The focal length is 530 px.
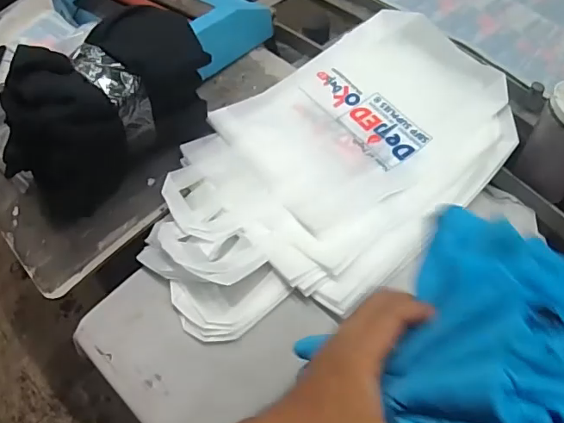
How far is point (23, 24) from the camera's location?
1099 mm

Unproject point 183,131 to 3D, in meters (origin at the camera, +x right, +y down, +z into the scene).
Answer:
(-0.148, -0.124, 0.788)

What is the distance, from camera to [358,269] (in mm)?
658

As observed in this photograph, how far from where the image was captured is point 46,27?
3.487ft

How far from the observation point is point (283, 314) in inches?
25.88

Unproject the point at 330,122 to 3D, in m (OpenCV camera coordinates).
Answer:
(0.075, -0.140, 0.820)

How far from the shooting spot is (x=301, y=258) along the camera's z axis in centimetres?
66.9

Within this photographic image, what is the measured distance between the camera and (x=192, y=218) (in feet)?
2.349

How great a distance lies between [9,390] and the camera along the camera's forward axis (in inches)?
57.92

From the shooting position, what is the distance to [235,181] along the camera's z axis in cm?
76.1

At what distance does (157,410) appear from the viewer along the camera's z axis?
60.5cm
